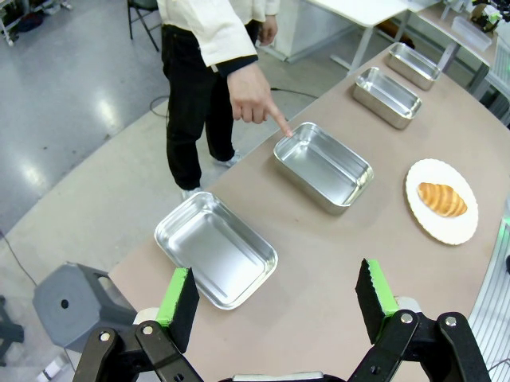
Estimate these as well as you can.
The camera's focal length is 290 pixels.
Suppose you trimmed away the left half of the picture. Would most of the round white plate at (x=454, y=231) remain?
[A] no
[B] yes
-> [B]
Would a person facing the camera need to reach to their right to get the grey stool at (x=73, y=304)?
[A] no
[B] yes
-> [B]
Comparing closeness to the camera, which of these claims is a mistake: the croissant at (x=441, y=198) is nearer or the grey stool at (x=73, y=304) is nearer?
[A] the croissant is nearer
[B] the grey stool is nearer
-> [B]
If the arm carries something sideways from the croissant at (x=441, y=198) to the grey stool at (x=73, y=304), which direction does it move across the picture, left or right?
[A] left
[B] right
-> [A]
